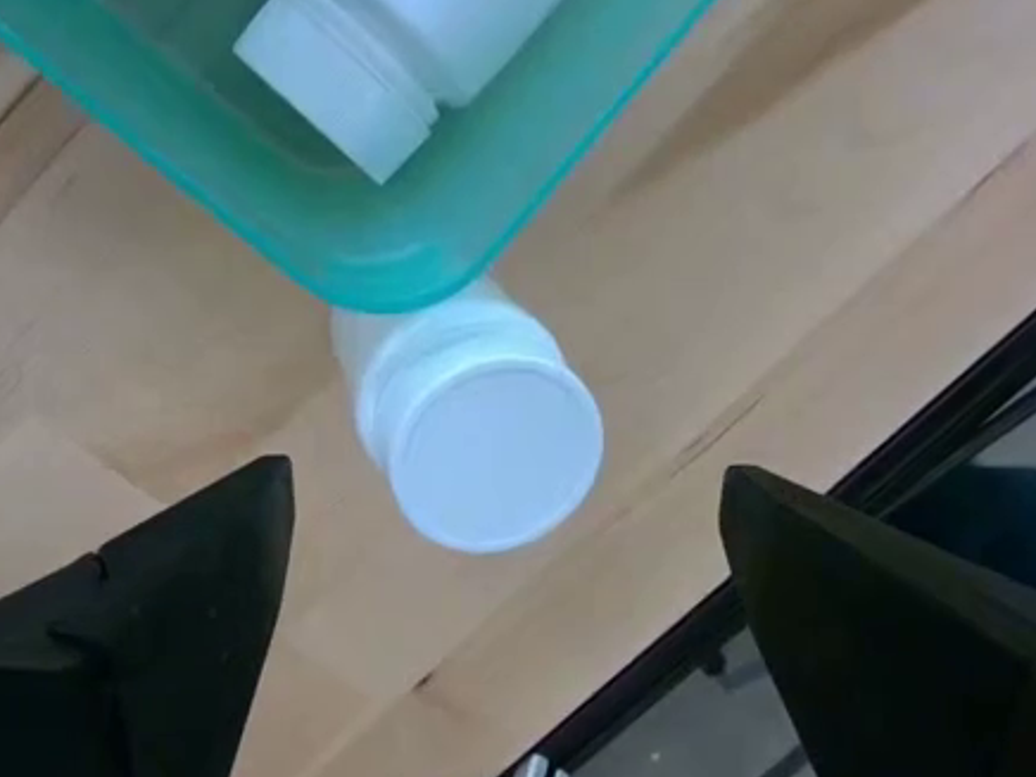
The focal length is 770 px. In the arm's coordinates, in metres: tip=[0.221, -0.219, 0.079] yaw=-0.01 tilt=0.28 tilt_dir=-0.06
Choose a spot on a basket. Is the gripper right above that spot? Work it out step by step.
Basket: at (393, 255)
Where the gripper would land: (483, 453)
Error right in the picture ≈ -0.009 m
Error up in the picture ≈ 0.028 m
Picture right, in the arm's axes = (cos(yaw), sin(yaw)) = (cos(-0.01), sin(-0.01)) = (1.000, -0.010)
Picture up, in the arm's axes = (-sin(yaw), cos(yaw)) = (0.010, 1.000)
Move = error right × picture right + error up × picture up = -0.009 × (1.000, -0.010) + 0.028 × (0.010, 1.000) = (-0.009, 0.028) m
Goal = tip + move = (0.221, -0.219) + (-0.009, 0.028) = (0.212, -0.191) m
Length of the move = √((-0.009)² + 0.028²) = 0.029 m
Lined up (within 0.02 m)? 0.029 ≥ 0.02, so no
